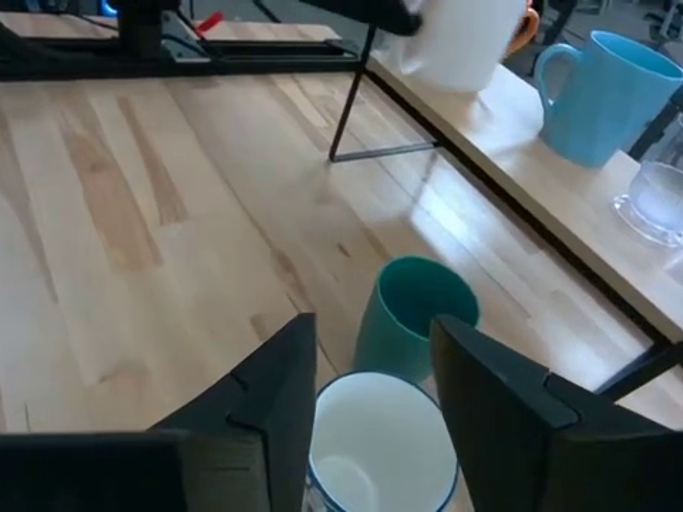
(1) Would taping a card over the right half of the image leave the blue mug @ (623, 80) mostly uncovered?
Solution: no
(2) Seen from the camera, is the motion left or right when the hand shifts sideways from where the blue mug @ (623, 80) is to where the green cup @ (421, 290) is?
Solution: left
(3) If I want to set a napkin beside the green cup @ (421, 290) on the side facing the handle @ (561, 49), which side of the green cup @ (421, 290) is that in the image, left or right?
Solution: right
